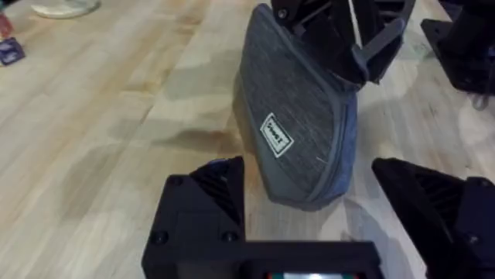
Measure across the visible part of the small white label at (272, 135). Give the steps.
Real span: about 1.8 cm
Edges: (266, 141), (282, 128)
Span in pixels = sqrt((282 - 266)^2 + (141 - 128)^2) = 21 px
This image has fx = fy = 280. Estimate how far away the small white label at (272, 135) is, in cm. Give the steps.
Depth = focal length * real span / span in pixels = 280 * 1.8 / 21 = 24.0 cm
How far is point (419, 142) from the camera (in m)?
0.313
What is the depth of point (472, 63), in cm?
40.3
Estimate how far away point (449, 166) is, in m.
0.293
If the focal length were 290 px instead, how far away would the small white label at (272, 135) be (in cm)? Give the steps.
Depth = focal length * real span / span in pixels = 290 * 1.8 / 21 = 24.9 cm
